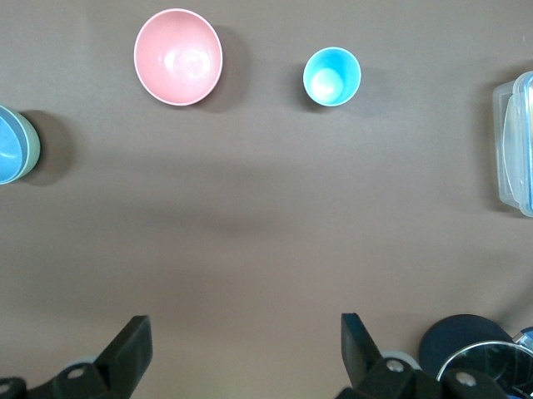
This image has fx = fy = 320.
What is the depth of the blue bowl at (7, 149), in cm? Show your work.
Physical size: about 10.5 cm
Edge pixels: (20, 114), (20, 177)
Size in the image = 177 - 114 = 63 px
Distance = focal length * physical size / size in the image = 320 * 10.5 / 63 = 53.3 cm
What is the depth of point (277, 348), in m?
0.62
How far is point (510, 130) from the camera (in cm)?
47.7
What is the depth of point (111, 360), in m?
0.11
